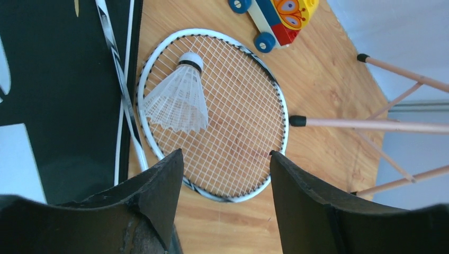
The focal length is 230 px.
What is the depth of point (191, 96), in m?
0.225
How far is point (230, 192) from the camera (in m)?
0.302
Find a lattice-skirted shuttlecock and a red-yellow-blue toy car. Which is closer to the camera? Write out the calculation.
Lattice-skirted shuttlecock: at (175, 108), depth ~ 22.9 cm
Red-yellow-blue toy car: at (281, 17), depth ~ 28.2 cm
Compare the depths: 22.9 < 28.2
Closer to the camera: lattice-skirted shuttlecock
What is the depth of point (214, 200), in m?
0.283
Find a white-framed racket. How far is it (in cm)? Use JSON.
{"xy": [226, 151], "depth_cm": 29.7}
